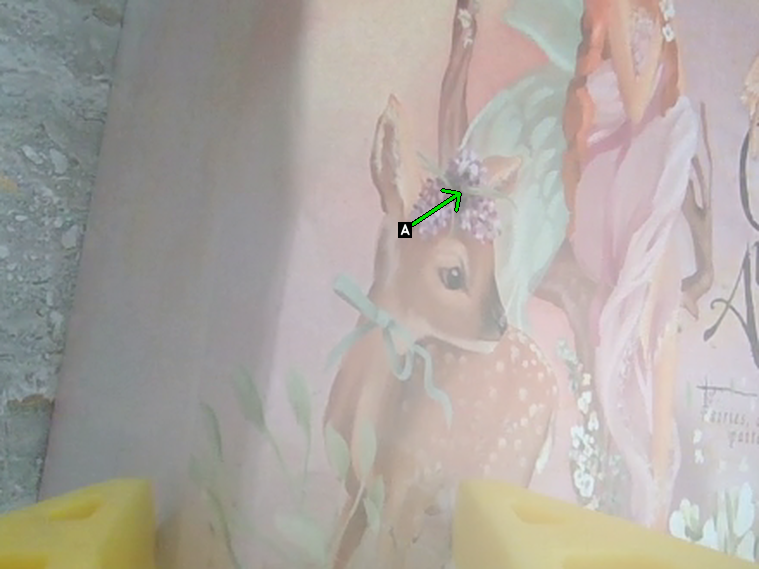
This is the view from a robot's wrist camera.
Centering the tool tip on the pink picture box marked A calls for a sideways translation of 22mm to the right.
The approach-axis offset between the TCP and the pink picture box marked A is 22mm.
